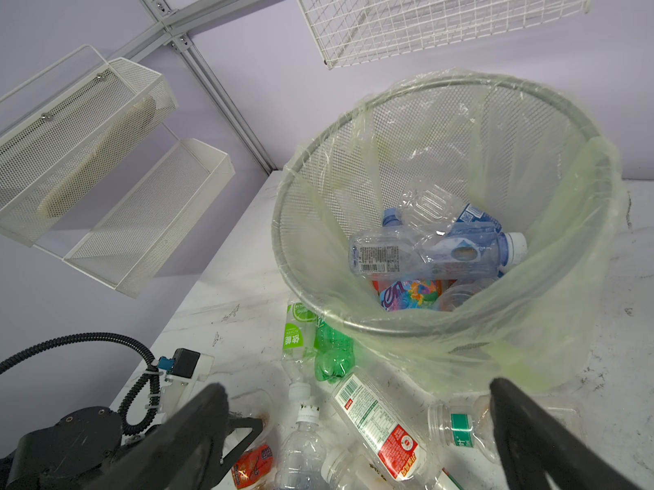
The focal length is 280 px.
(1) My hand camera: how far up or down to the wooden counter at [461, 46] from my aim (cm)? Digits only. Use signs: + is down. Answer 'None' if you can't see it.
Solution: None
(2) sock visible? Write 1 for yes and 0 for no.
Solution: 0
